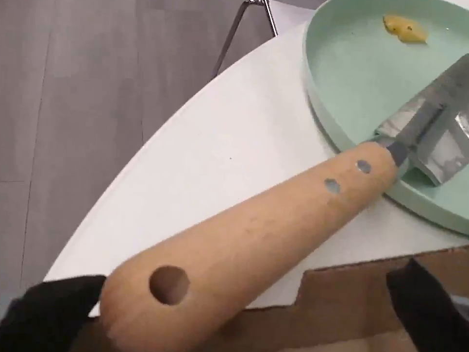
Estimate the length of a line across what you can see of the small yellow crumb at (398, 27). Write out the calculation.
True size ~ 3.1 cm
Edges: (383, 21), (427, 39)
Size in the image = sqrt((427 - 383)**2 + (39 - 21)**2) = 48 px
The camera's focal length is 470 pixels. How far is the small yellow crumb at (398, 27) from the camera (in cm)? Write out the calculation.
Distance from the camera = focal length * true size / size in the image = 470 * 3.1 / 48 = 30.4 cm
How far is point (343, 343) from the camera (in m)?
0.17
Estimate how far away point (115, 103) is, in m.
1.25
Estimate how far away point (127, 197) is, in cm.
18.8
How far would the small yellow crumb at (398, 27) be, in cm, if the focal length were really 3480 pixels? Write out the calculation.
Distance from the camera = focal length * true size / size in the image = 3480 * 3.1 / 48 = 224.8 cm
